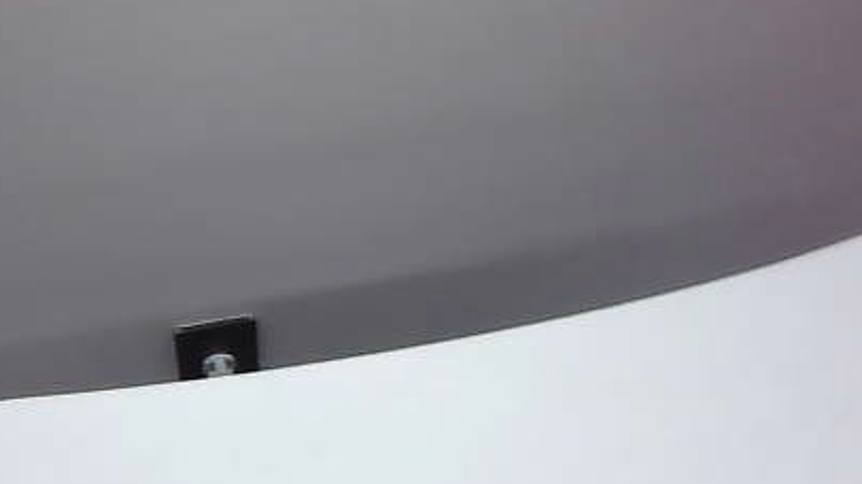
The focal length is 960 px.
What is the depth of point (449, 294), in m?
1.06
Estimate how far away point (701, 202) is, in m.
1.06
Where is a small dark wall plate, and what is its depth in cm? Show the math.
Location: (232, 336)
Opposite edges: (177, 352), (255, 342)
Span in the image = sqrt((255 - 177)^2 + (352 - 342)^2) = 79 px
Real span ≈ 8.3 cm
Depth = focal length * real span / span in the image = 960 * 8.3 / 79 = 100.9 cm
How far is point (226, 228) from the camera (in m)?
0.93
